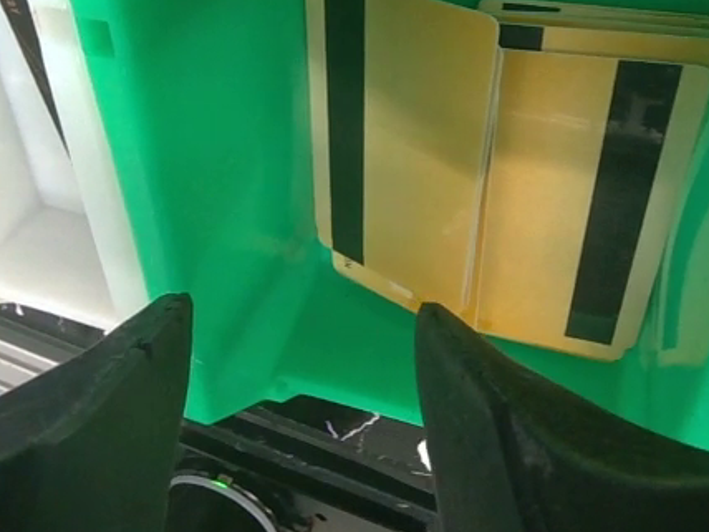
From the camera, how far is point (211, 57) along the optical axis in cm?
14.1

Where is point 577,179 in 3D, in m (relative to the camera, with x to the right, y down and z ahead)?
(0.053, -0.021, 0.175)

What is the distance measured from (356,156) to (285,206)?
2.5cm

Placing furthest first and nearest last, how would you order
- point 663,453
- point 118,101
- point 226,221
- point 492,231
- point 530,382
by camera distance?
point 492,231 > point 226,221 > point 118,101 > point 530,382 > point 663,453

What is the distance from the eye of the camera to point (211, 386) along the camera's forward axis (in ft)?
0.596

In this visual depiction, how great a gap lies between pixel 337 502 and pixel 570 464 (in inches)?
11.74

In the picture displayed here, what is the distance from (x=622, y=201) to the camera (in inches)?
6.88

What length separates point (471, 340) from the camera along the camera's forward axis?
12.0 centimetres

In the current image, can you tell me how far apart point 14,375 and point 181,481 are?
0.120 meters

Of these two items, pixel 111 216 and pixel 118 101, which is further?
pixel 111 216

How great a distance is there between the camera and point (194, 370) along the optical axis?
175 millimetres

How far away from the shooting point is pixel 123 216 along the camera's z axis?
0.144m

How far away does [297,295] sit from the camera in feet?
0.758

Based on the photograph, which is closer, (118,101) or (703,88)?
(118,101)

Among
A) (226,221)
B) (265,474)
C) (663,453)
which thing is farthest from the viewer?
(265,474)

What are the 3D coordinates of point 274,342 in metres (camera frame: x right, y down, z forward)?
(-0.025, 0.023, 0.218)

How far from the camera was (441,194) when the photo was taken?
0.190 m

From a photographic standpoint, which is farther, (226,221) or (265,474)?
(265,474)

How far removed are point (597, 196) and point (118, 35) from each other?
117 millimetres

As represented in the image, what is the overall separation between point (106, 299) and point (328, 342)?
0.260 feet

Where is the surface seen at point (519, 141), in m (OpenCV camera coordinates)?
(0.039, -0.030, 0.172)

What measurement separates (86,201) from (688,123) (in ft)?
0.425

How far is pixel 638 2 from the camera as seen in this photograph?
0.513 feet
